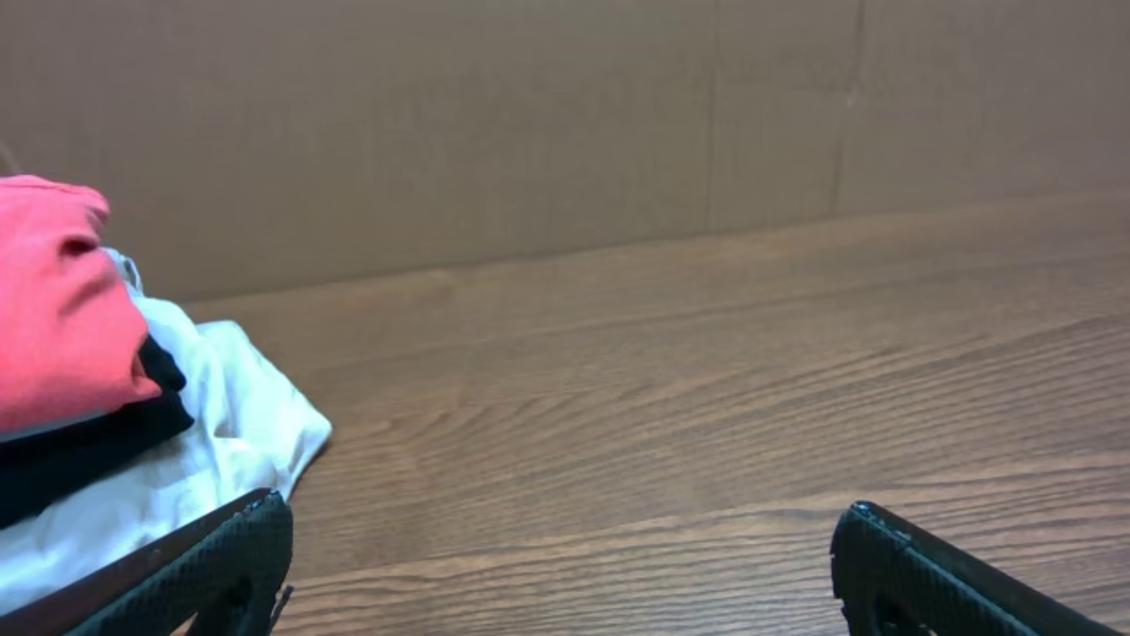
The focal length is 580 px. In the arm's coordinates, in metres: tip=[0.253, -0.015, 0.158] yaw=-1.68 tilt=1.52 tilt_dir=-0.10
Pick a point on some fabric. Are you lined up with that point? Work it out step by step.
Fabric: pixel (256, 435)
Where the gripper would land if lowered straight down: below the picture
Error right in the picture ≈ -0.195 m
Error up in the picture ≈ 0.195 m
Picture right, in the arm's axes = (cos(yaw), sin(yaw)) = (cos(-1.68), sin(-1.68)) = (-0.109, -0.994)
Picture up, in the arm's axes = (-sin(yaw), cos(yaw)) = (0.994, -0.109)
Move = error right × picture right + error up × picture up = -0.195 × (-0.109, -0.994) + 0.195 × (0.994, -0.109) = (0.215, 0.173) m
Goal = tip + move = (0.253, -0.015) + (0.215, 0.173) = (0.468, 0.158) m
Distance to move = √(0.215² + 0.173²) = 0.276 m
Lined up (within 0.02 m)? 0.276 ≥ 0.02, so no
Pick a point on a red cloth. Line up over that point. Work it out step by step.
Red cloth: pixel (73, 320)
Where the gripper would land if lowered straight down: below the picture
Error right in the picture ≈ -0.211 m
Error up in the picture ≈ 0.141 m
Picture right, in the arm's axes = (cos(yaw), sin(yaw)) = (cos(-1.68), sin(-1.68)) = (-0.109, -0.994)
Picture up, in the arm's axes = (-sin(yaw), cos(yaw)) = (0.994, -0.109)
Move = error right × picture right + error up × picture up = -0.211 × (-0.109, -0.994) + 0.141 × (0.994, -0.109) = (0.163, 0.194) m
Goal = tip + move = (0.253, -0.015) + (0.163, 0.194) = (0.416, 0.179) m
Distance to move = √(0.163² + 0.194²) = 0.253 m
Lined up before moving (within 0.02 m)? 0.253 ≥ 0.02, so no
